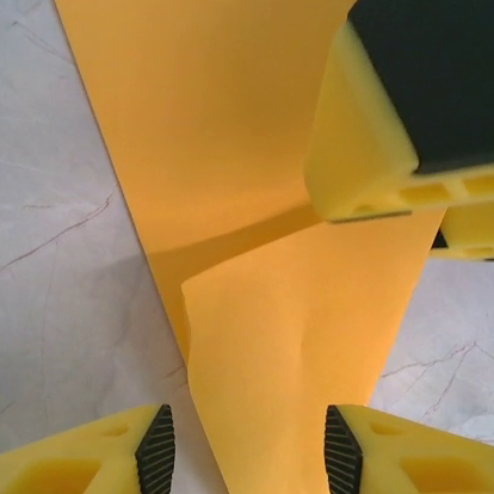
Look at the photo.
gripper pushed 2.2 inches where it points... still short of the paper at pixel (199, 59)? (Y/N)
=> Y
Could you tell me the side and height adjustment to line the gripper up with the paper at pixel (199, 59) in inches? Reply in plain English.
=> 0.6 inches left and 2.4 inches up, then it's aligned.
